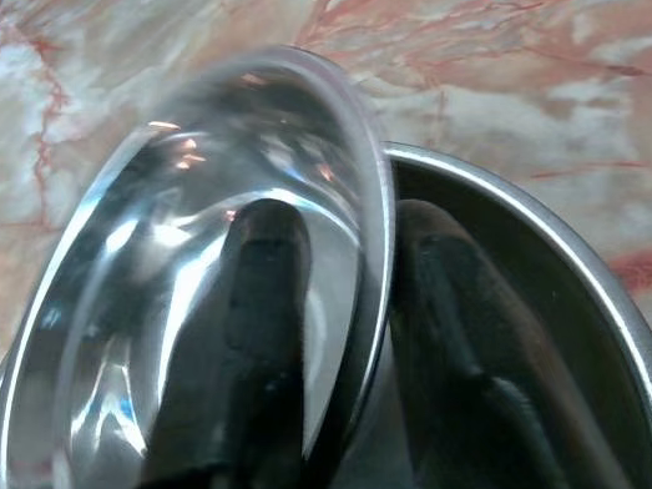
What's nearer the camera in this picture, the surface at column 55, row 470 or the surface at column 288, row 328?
The surface at column 288, row 328.

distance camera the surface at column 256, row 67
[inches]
About 5.1 inches.

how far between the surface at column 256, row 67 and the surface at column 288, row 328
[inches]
About 3.4 inches.

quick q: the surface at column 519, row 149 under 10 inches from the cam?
Yes.

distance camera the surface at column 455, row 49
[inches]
About 9.6 inches.

